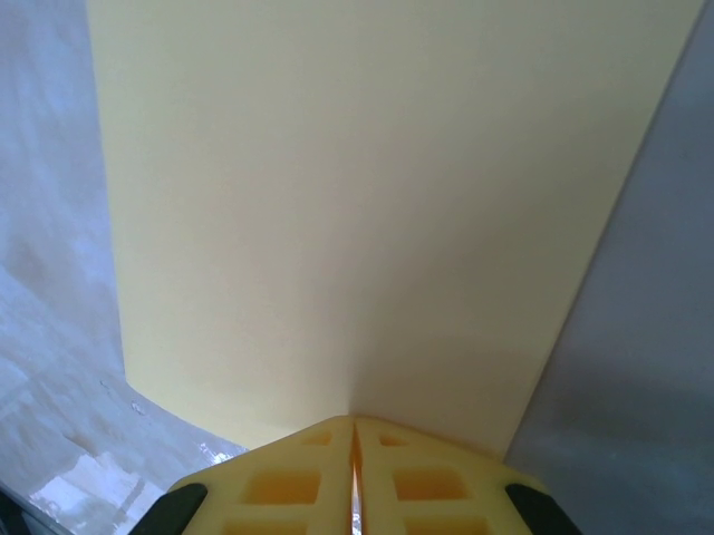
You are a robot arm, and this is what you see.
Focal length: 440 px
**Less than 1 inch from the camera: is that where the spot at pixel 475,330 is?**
no

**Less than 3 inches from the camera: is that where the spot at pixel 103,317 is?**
no

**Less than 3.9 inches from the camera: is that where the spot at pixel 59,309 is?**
no

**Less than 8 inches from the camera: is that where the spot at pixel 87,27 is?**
yes

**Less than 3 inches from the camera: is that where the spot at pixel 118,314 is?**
no

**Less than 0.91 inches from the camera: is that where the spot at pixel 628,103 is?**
no

